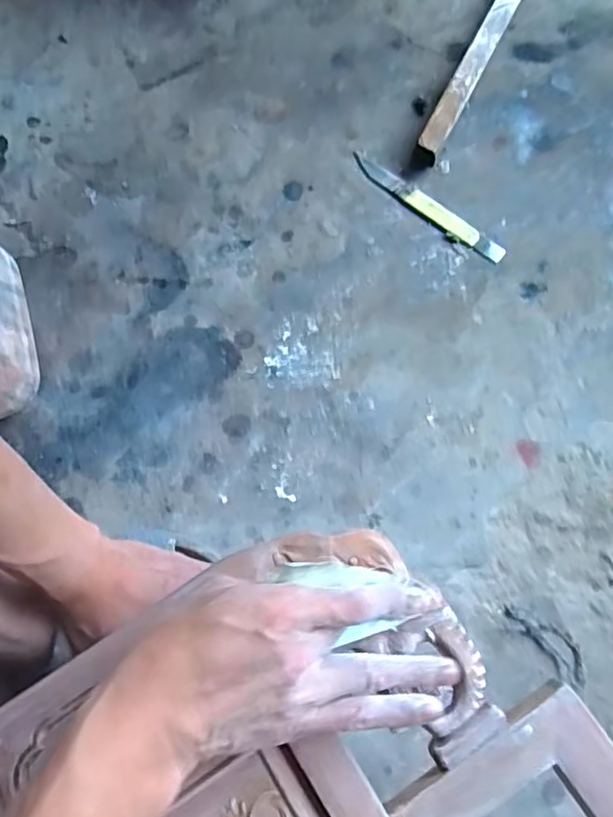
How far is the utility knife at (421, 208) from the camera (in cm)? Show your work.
Edges: (353, 156), (501, 261)
True size across the line of sight ≈ 18.2 cm
Size in pixels = √((501 - 353)² + (261 - 156)²) = 181 px
Focal length ≈ 610 px
Distance from the camera = focal length × true size / size in pixels = 610 × 18.2 / 181 = 61.3 cm
